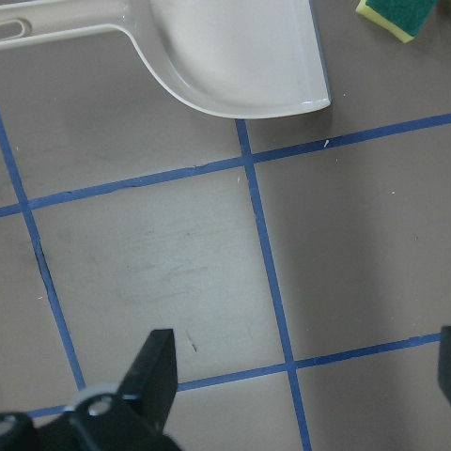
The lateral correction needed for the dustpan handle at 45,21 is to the left.
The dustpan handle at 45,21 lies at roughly 13.8 in from the camera.
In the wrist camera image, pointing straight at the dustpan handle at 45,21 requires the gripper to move up.
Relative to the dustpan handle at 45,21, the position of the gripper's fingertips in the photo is lower.
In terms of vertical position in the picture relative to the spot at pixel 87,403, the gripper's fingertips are further up.
